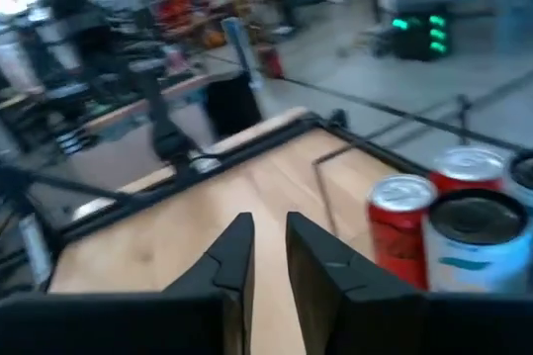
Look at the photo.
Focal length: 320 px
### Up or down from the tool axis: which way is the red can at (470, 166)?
Down.

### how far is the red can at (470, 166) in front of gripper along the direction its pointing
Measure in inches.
6.4 in.

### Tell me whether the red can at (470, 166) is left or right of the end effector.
Right.

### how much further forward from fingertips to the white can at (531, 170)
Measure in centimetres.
12.3 cm.

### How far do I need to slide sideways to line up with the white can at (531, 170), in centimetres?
Right 20.2 cm.

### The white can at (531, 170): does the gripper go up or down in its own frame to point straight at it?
Down.

